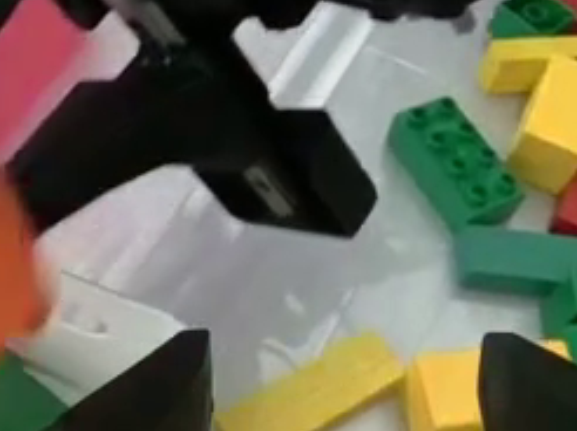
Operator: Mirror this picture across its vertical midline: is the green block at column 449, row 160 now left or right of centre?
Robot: Left
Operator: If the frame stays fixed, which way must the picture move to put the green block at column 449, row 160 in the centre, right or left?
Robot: Left
